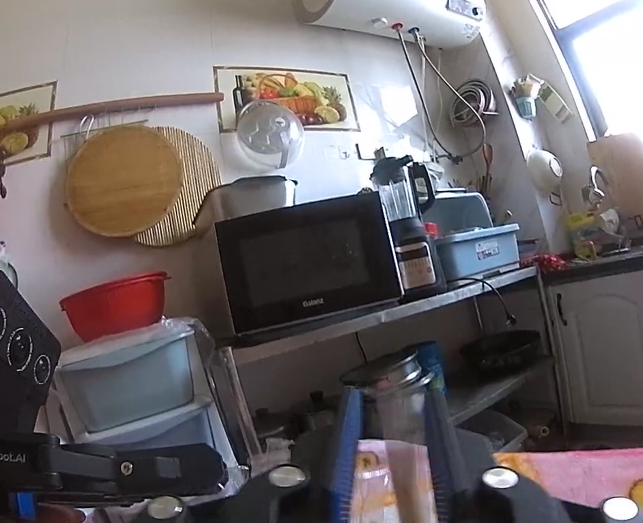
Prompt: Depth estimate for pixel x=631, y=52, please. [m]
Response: Roughly 1.33 metres.

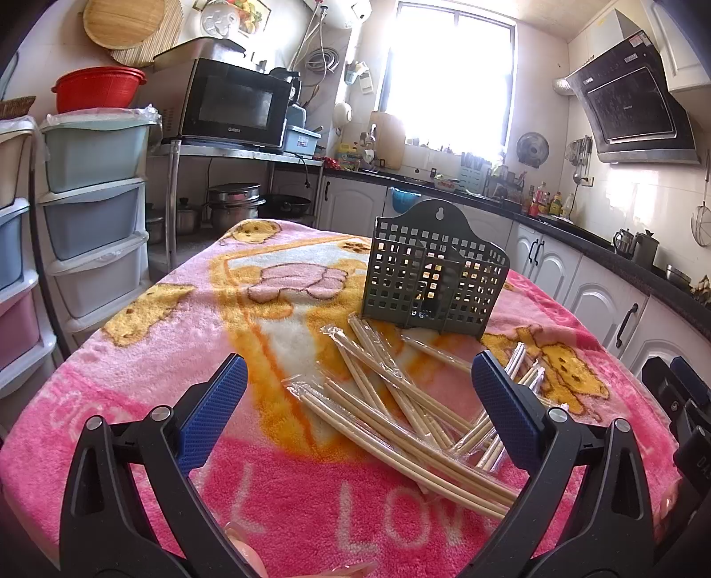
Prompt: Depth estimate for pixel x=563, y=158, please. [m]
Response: Roughly 1.61 metres.

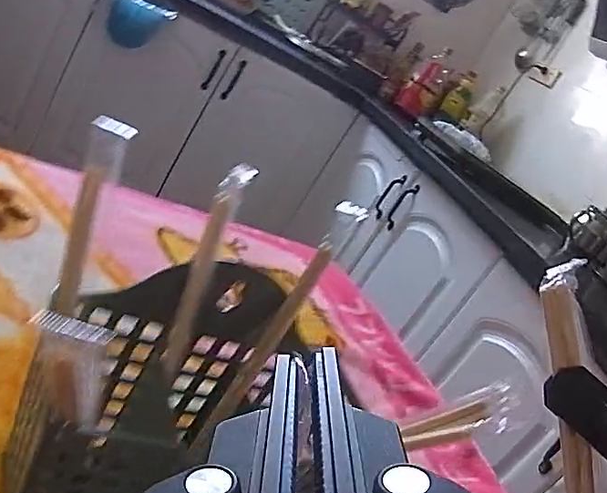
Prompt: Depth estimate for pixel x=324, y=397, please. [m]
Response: Roughly 0.10 metres.

